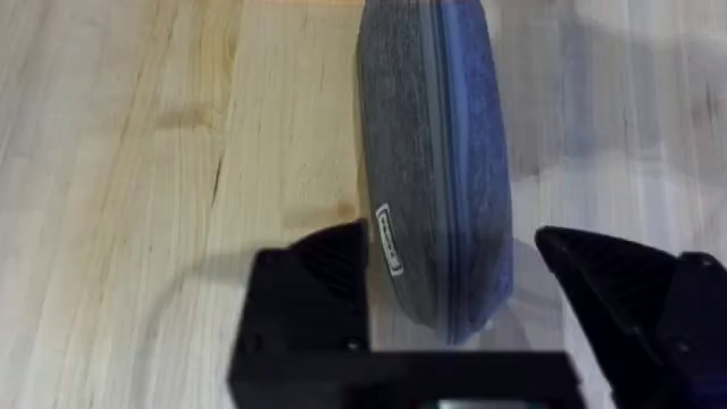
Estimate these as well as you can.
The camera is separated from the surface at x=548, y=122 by 287 millimeters.
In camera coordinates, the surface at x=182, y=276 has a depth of 255 millimeters.
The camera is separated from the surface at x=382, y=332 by 250 millimeters.
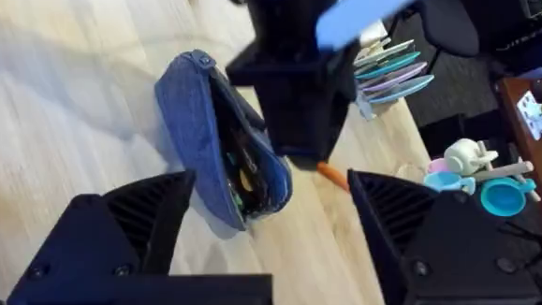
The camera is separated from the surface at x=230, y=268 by 448 millimeters.
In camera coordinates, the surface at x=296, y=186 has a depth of 531 millimeters.
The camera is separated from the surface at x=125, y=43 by 444 millimeters.
